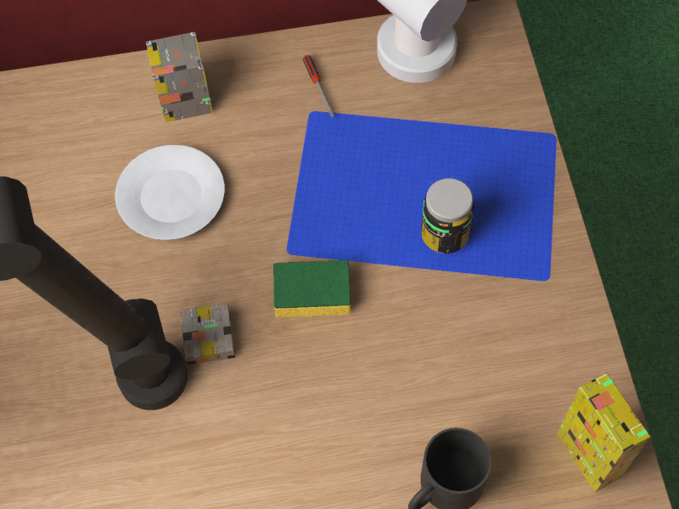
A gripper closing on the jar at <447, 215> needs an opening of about 7 centimetres.
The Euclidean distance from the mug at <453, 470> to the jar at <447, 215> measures 34 centimetres.
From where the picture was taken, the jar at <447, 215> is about 155 centimetres away.
